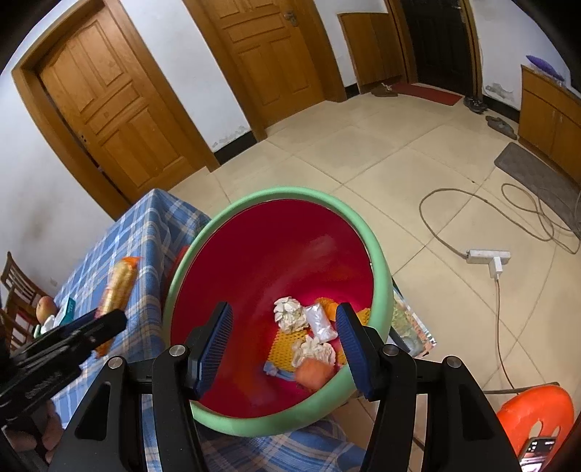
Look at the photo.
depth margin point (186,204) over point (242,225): 17.2 cm
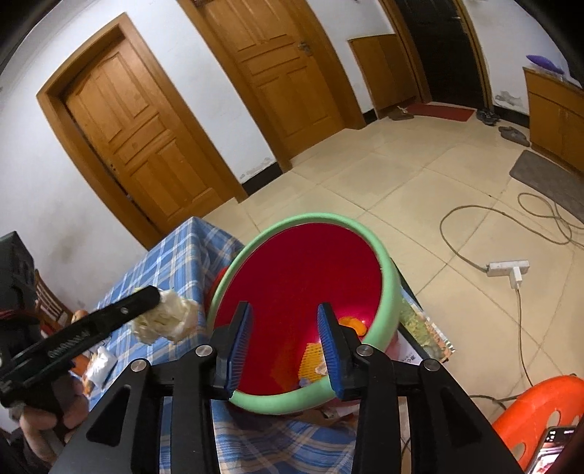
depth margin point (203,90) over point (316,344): 82.5 cm
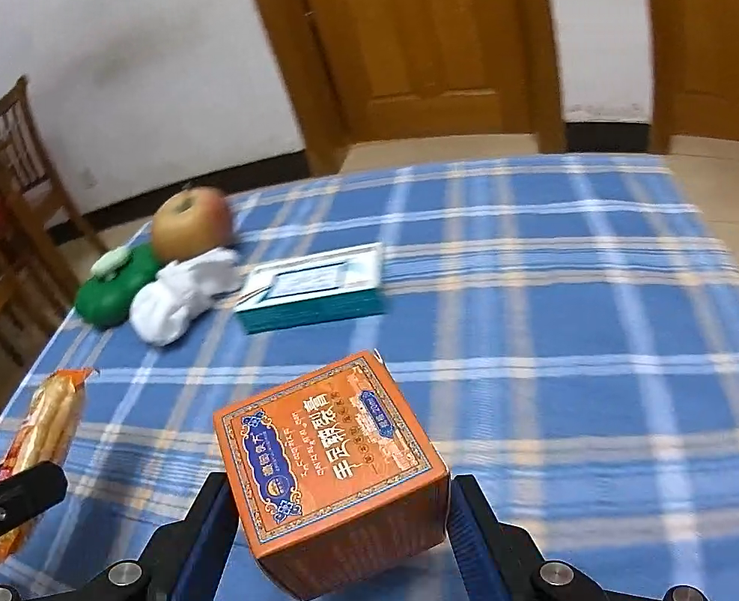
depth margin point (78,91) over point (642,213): 129.5 cm
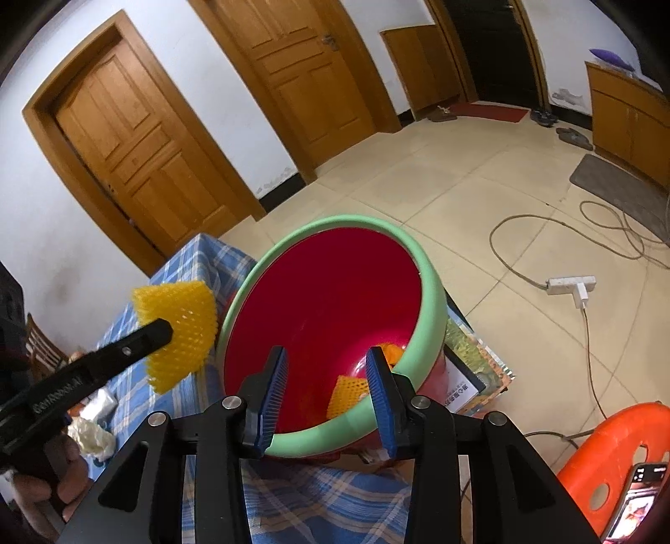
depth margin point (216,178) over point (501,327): 103.4 cm
